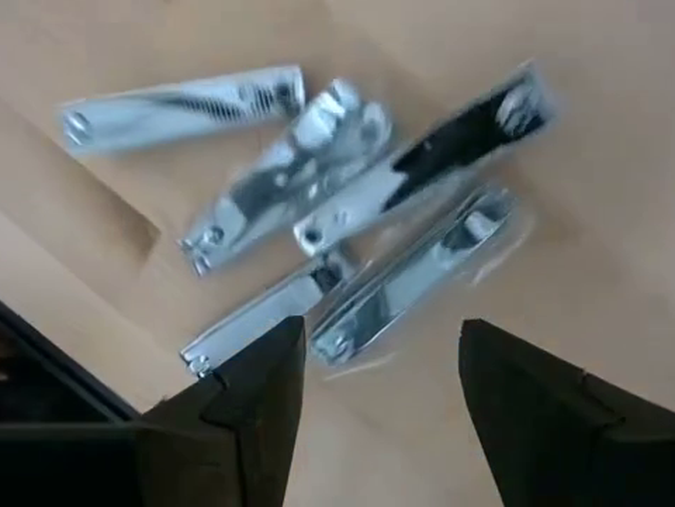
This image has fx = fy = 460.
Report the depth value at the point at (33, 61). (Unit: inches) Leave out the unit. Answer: 6.0
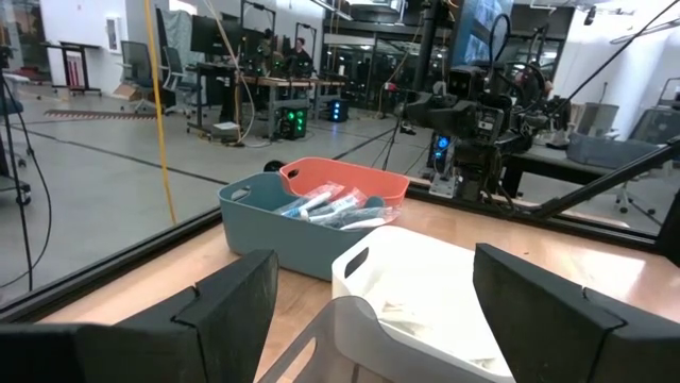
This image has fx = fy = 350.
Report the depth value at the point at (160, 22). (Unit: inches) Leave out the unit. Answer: 179.6
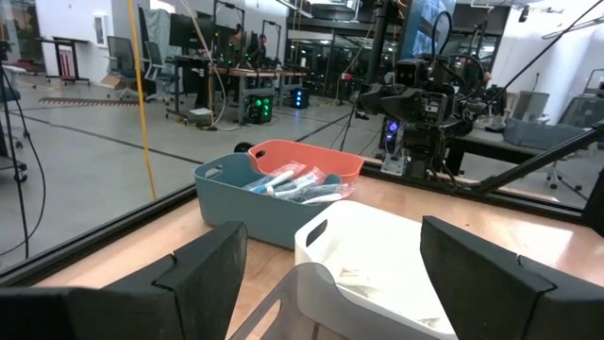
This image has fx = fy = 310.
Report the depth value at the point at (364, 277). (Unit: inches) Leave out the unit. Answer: 14.9
